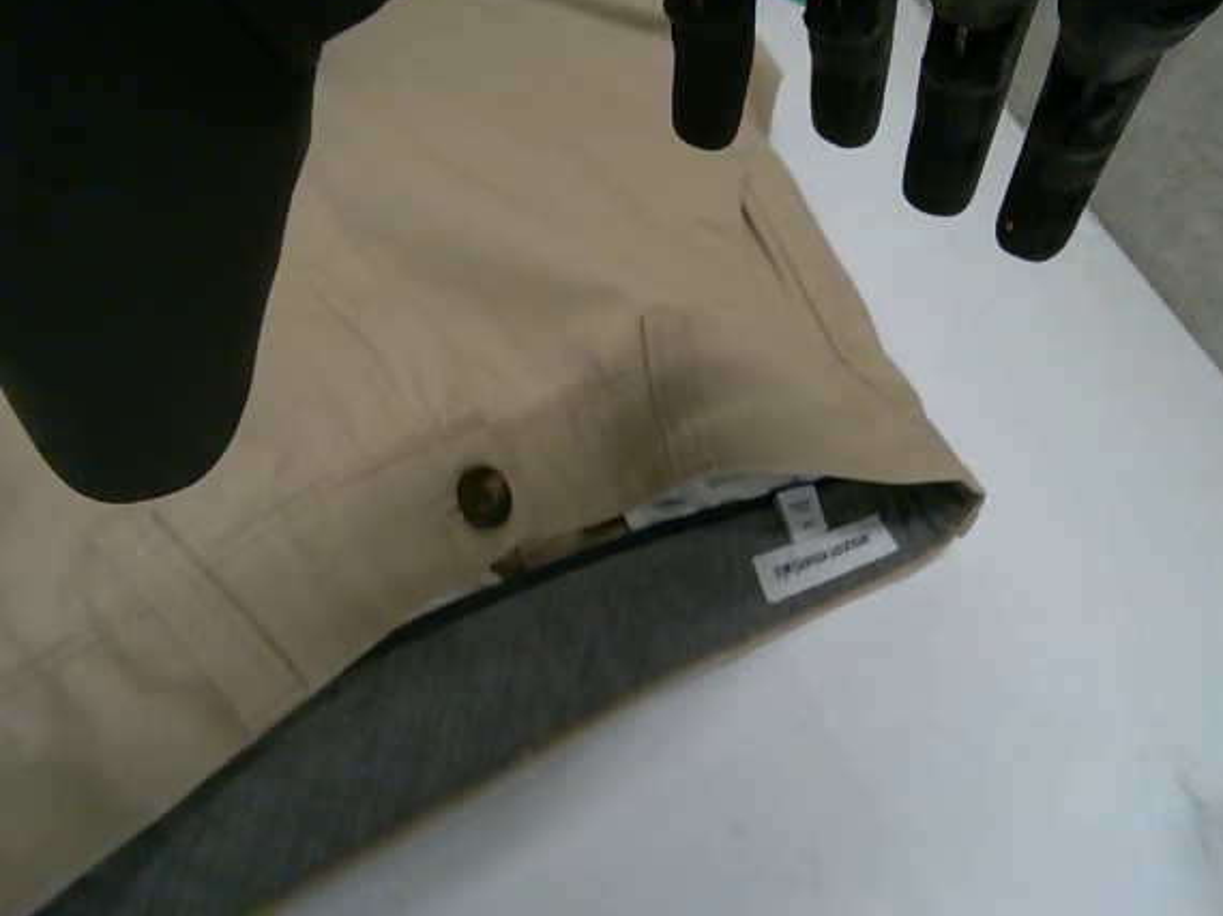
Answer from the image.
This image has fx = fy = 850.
the button distance from viewpoint:
9 inches
the white label depth estimate:
12 inches
